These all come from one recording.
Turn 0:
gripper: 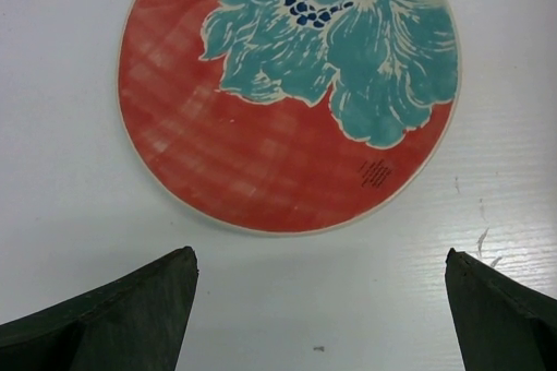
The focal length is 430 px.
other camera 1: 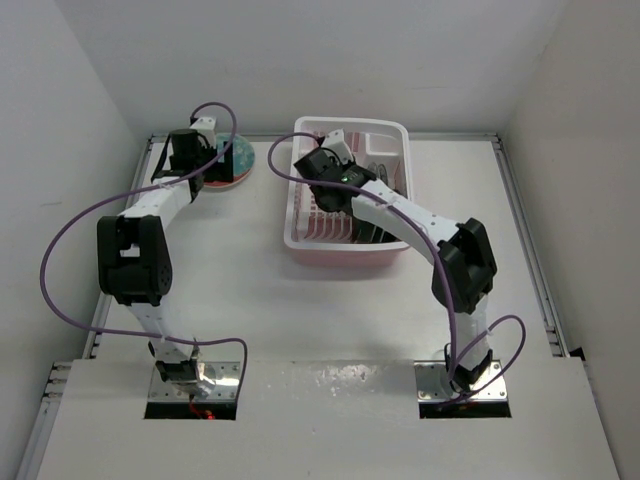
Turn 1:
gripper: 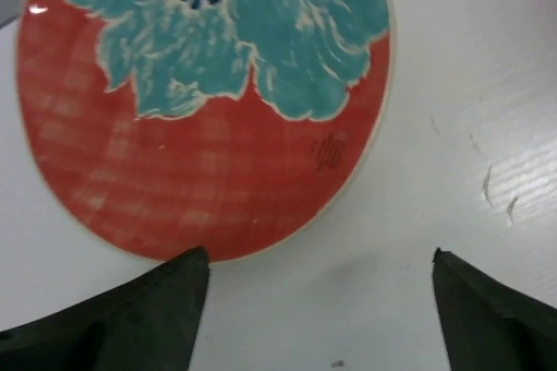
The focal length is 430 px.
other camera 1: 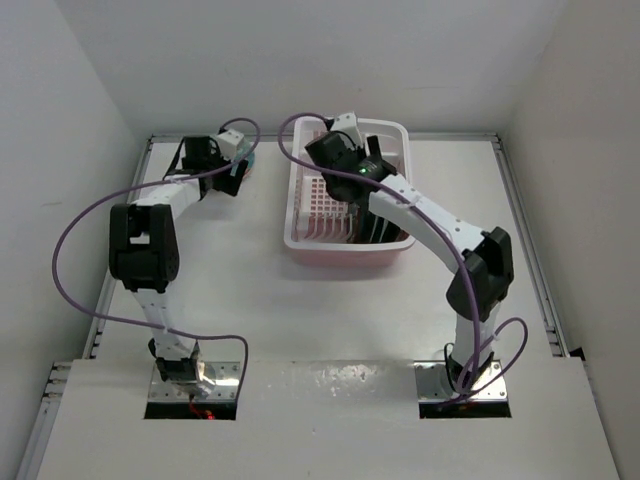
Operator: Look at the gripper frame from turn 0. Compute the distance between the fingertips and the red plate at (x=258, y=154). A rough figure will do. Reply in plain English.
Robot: Distance is 143 mm.
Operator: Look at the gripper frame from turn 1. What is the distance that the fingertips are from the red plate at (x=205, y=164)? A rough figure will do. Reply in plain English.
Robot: The gap is 118 mm.
